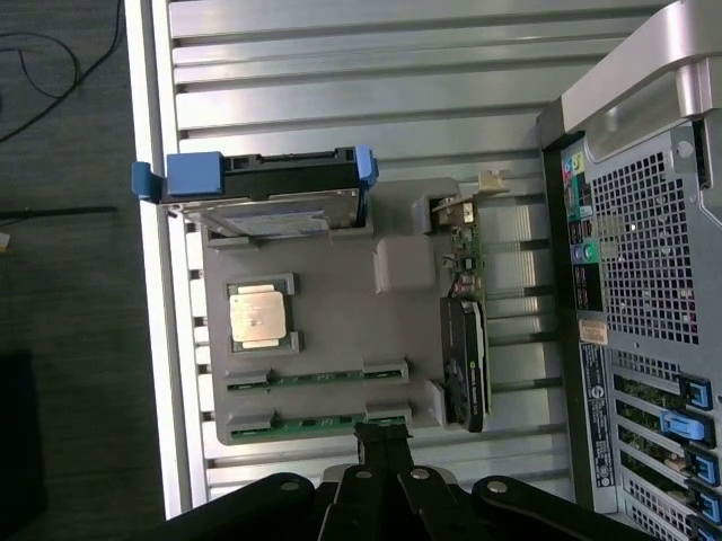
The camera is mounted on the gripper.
[request] Do you think the grey holder seen at [406, 272] or the upright graphics card seen at [465, 351] is closer to the camera? Tell me briefly.
[reply] The grey holder, I think.
[request] what is distance of the processor chip seen at [261, 317] to the camera
Answer in a sentence.
[reply] Its depth is about 13.9 in.
[request] Along the viewing direction, how far away is the blue bracket seen at [265, 192]? Answer in a sentence.
[reply] It's 8.7 in away.
[request] Tell me the distance between the camera and point [412, 206]. Tell me briefly.
[reply] About 14.6 in from the camera.
[request] What's the distance from my viewpoint to point [296, 191]? Answer in a sentence.
[reply] The depth is 8.7 in.
[request] Which is further into the scene, point [615, 280] or point [344, 452]? Answer in a sentence.
[reply] That would be point [344, 452].
[request] What's the distance from my viewpoint to point [68, 320]? Tell me briefly.
[reply] 47.2 in.
[request] Depth to point [405, 176], please. Answer in a sentence.
[reply] Its depth is about 15.0 in.
